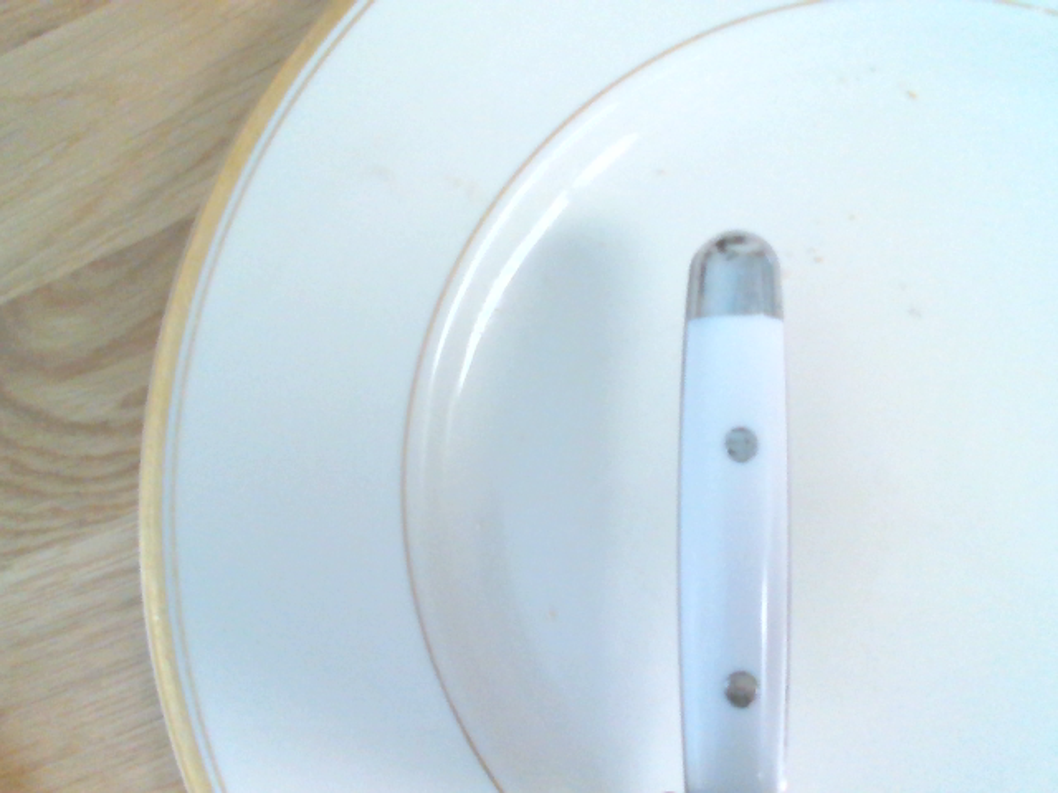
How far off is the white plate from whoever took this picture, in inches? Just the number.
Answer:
7
